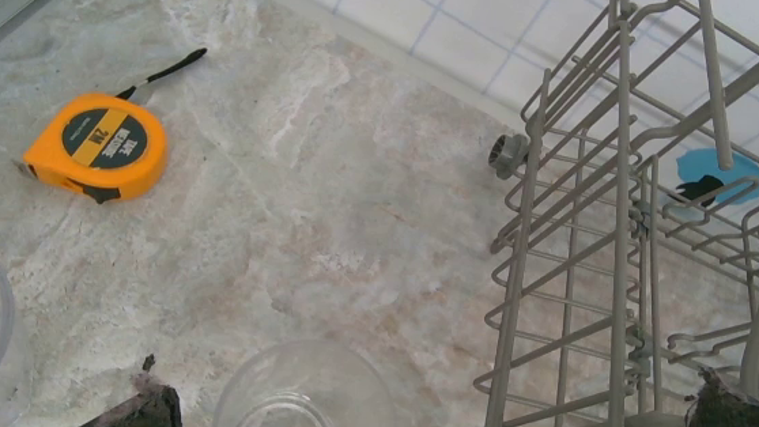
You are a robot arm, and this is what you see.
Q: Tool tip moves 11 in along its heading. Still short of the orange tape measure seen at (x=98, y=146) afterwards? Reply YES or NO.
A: NO
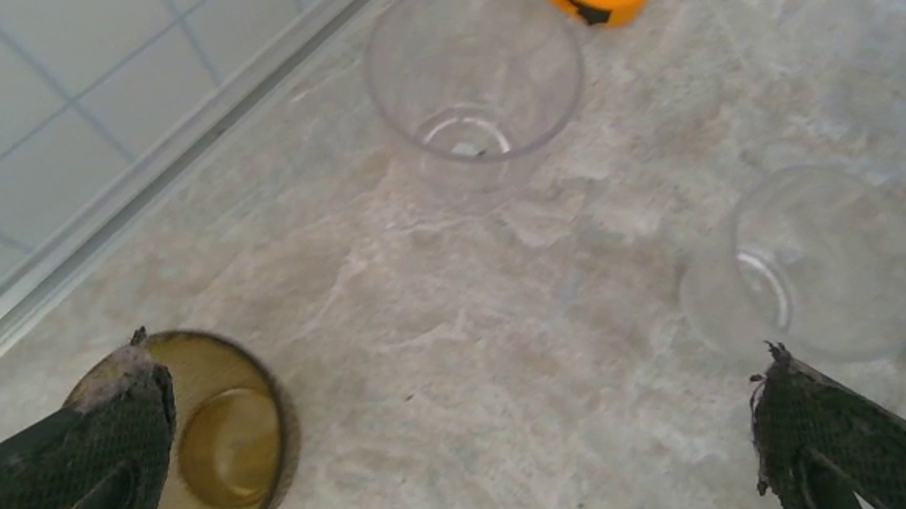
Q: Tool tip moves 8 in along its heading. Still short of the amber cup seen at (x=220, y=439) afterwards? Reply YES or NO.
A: NO
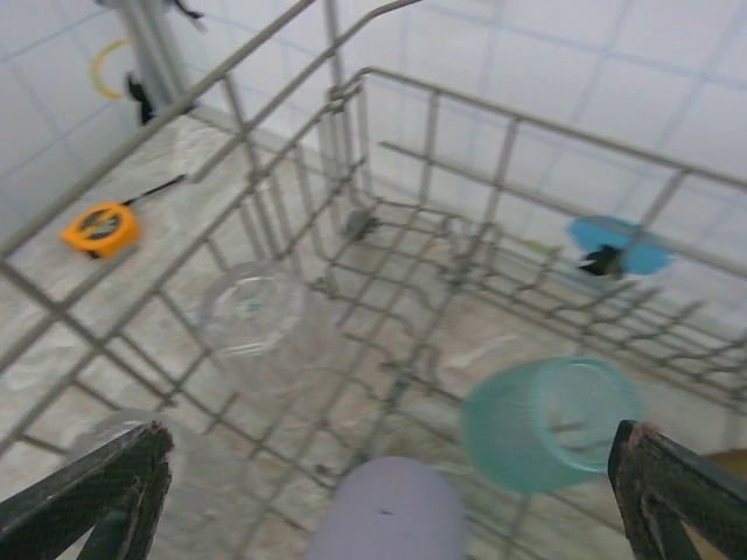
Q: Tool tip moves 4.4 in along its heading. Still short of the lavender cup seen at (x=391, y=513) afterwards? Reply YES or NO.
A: NO
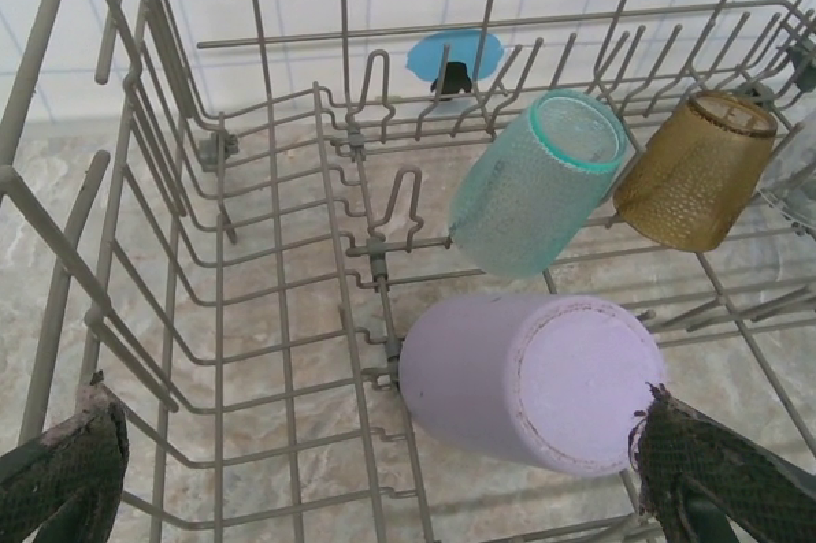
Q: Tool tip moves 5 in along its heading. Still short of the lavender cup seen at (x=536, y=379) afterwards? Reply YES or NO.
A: NO
